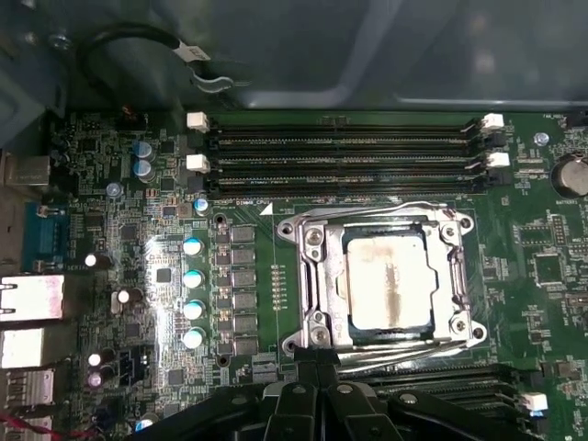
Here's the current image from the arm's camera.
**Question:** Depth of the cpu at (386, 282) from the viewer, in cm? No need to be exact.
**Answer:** Roughly 18cm.

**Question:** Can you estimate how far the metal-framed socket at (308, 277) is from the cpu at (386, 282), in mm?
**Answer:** Roughly 38mm.

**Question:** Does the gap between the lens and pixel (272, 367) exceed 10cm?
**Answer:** Yes.

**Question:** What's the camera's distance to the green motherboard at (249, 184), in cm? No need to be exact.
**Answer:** Roughly 18cm.

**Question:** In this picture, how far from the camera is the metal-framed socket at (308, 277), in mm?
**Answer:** Roughly 176mm.

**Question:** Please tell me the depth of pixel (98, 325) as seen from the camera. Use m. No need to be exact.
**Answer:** Roughly 0.17m.

